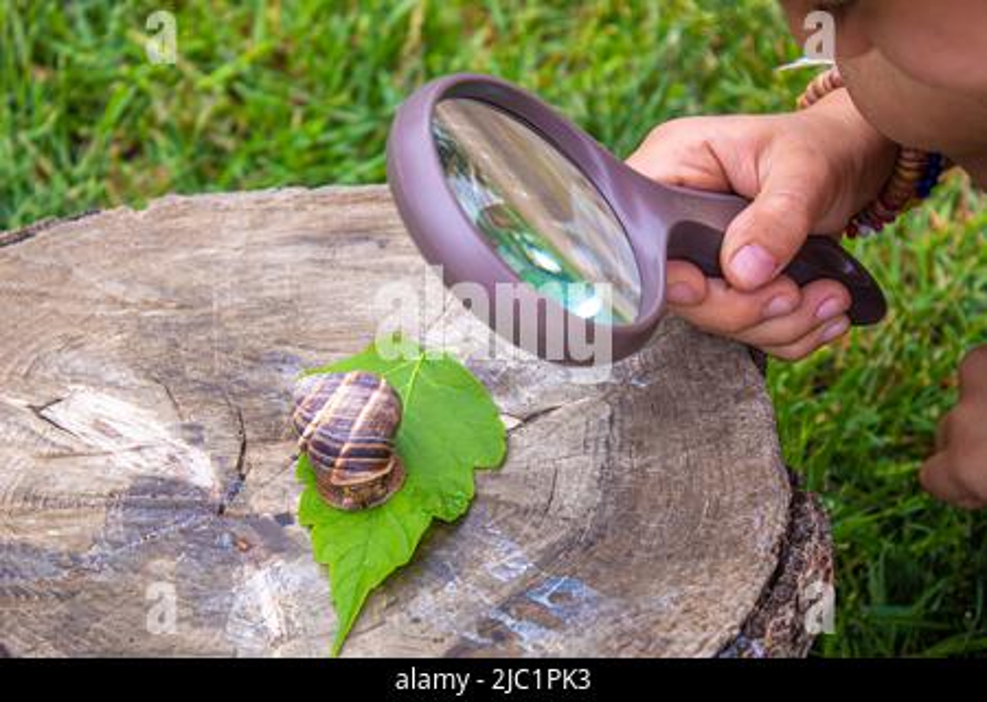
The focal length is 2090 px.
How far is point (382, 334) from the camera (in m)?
0.64
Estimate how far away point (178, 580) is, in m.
0.56
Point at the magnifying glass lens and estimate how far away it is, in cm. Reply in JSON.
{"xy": [538, 211], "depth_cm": 57.5}
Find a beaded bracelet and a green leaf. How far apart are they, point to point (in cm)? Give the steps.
Beaded bracelet: pixel (900, 180), depth ≈ 70.6 cm
Green leaf: pixel (428, 463), depth ≈ 59.3 cm
Gap in the image plane ≈ 18.0 cm
Depth gap = 70.6 − 59.3 = 11.3 cm
Distance = √(gap in the image plane² + depth gap²) = √(18.0² + 11.3²) = 21.3 cm
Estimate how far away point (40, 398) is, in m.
0.61
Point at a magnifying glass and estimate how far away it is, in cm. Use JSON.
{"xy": [560, 224], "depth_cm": 57.8}
